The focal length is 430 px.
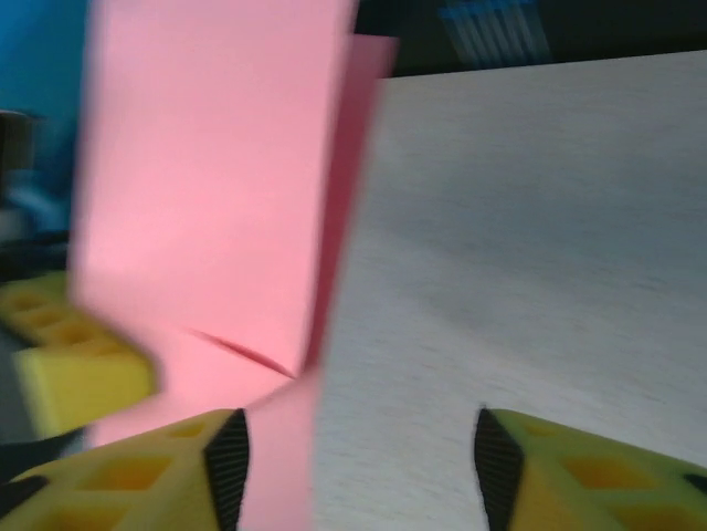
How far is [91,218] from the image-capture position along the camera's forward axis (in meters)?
0.160

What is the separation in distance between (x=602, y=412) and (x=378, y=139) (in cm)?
49.4

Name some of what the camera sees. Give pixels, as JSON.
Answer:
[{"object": "paper", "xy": [211, 188]}]

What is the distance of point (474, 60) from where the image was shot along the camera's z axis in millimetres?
611

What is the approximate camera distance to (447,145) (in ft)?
1.867

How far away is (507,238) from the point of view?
43.9cm

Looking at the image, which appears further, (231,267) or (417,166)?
(417,166)

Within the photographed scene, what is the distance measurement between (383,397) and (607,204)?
27.8 cm

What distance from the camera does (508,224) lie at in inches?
17.59

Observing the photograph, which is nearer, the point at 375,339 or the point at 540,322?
the point at 540,322

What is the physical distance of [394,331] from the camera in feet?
1.522

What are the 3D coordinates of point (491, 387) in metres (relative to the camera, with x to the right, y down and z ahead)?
(0.117, 0.101, 0.371)

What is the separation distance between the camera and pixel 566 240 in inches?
15.76

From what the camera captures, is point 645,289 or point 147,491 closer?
point 147,491

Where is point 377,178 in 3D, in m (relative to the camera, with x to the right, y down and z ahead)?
(0.032, -0.131, 0.623)

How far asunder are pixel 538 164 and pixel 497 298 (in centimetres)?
16.3

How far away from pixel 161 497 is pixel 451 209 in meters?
0.479

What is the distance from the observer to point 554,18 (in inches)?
19.42
